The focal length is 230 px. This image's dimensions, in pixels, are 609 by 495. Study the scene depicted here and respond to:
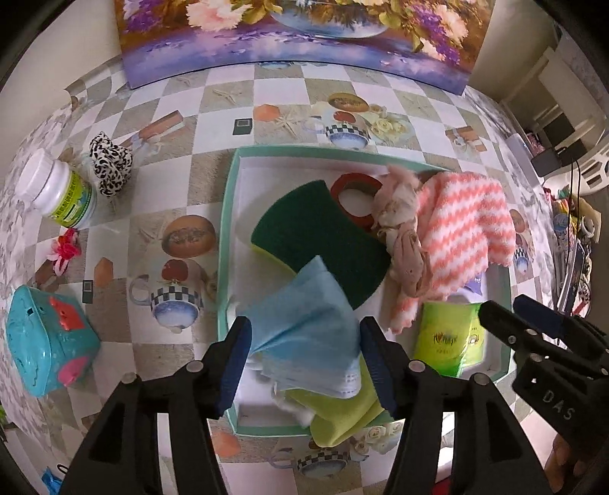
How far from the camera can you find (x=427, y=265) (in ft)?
0.475

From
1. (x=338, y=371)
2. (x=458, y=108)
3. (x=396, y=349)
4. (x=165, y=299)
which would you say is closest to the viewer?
(x=396, y=349)

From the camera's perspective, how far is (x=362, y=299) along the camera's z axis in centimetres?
16.3

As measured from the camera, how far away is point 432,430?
0.145 feet

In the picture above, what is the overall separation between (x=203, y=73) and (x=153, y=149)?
15.1 cm

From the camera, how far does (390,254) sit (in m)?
0.165

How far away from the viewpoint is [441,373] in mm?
154

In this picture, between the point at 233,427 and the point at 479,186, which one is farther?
the point at 479,186

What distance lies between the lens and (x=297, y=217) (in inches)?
6.64

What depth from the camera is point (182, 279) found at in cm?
18.1

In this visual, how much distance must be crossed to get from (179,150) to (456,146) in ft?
1.175

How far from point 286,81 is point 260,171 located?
157 millimetres

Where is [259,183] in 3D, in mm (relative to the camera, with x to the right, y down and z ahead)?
(-40, -71, 201)

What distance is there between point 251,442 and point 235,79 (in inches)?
16.28

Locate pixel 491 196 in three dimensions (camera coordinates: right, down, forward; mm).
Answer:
(199, -69, 181)

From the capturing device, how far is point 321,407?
0.459 ft

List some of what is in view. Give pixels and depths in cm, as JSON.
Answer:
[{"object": "tray", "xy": [225, 244], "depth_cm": 16.5}]

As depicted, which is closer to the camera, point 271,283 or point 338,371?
point 338,371
